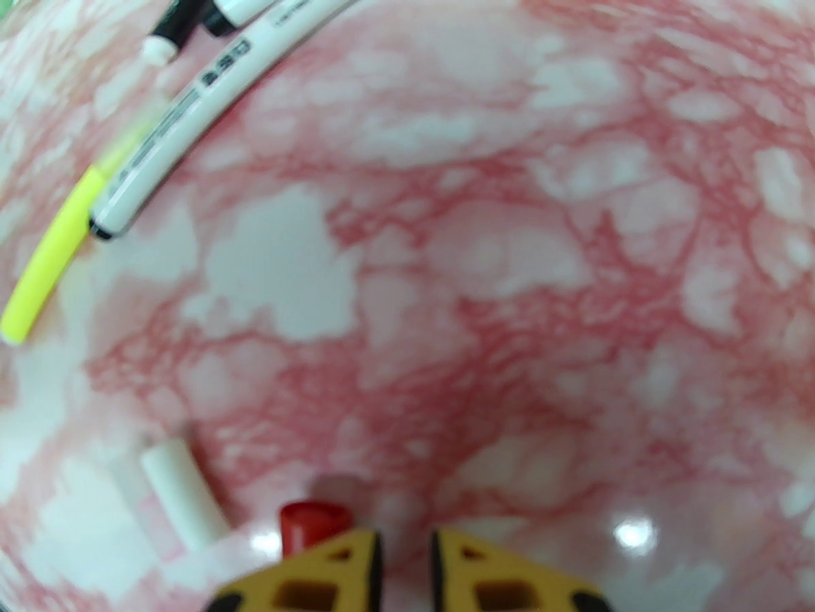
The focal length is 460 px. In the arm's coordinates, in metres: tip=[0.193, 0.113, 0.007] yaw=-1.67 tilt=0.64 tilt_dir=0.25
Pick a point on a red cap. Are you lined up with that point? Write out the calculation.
Red cap: at (313, 521)
Going straight down, the gripper lands at: (429, 539)
Error right in the image: about -0.025 m
Error up in the image: about 0.006 m
Image right, in the arm's axes = (cos(yaw), sin(yaw)) = (cos(-1.67), sin(-1.67)) = (-0.099, -0.995)
Image up, in the arm's axes = (-sin(yaw), cos(yaw)) = (0.995, -0.099)
Move = error right * image right + error up * image up = -0.025 * (-0.099, -0.995) + 0.006 * (0.995, -0.099) = (0.008, 0.024) m
New position = tip + move = (0.193, 0.113) + (0.008, 0.024) = (0.201, 0.137) m
Length of the move = sqrt(0.008^2 + 0.024^2) = 0.025 m
Lined up (within 0.02 m)? 0.025 >= 0.02, so no
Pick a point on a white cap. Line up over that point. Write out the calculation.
White cap: at (183, 493)
Going straight down, the gripper lands at: (429, 539)
Error right in the image: about -0.064 m
Error up in the image: about 0.007 m
Image right, in the arm's axes = (cos(yaw), sin(yaw)) = (cos(-1.67), sin(-1.67)) = (-0.099, -0.995)
Image up, in the arm's axes = (-sin(yaw), cos(yaw)) = (0.995, -0.099)
Move = error right * image right + error up * image up = -0.064 * (-0.099, -0.995) + 0.007 * (0.995, -0.099) = (0.013, 0.063) m
New position = tip + move = (0.193, 0.113) + (0.013, 0.063) = (0.206, 0.176) m
Length of the move = sqrt(0.013^2 + 0.063^2) = 0.064 m
Lined up before moving (within 0.02 m)? 0.064 >= 0.02, so no
